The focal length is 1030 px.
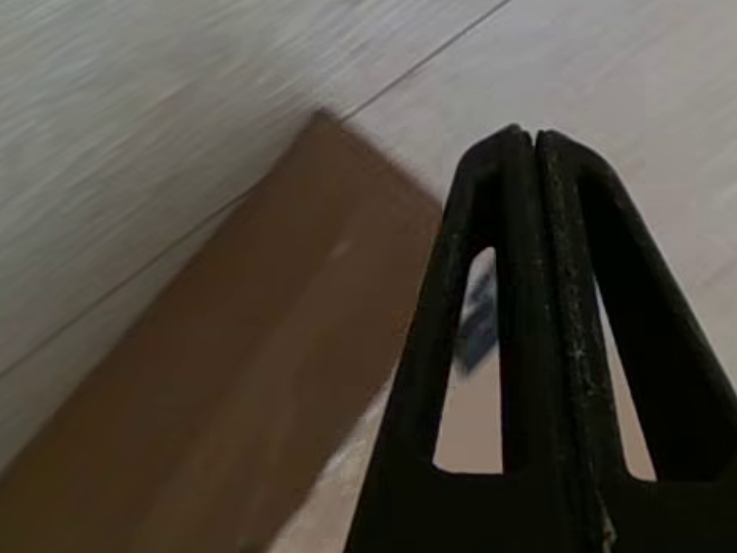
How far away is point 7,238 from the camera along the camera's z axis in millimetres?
378

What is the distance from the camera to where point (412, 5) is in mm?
393

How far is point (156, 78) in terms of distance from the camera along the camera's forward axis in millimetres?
379

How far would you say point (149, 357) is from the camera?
0.396 m

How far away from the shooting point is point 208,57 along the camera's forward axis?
38.2cm

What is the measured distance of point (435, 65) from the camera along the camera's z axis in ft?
1.329

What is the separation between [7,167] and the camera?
370mm
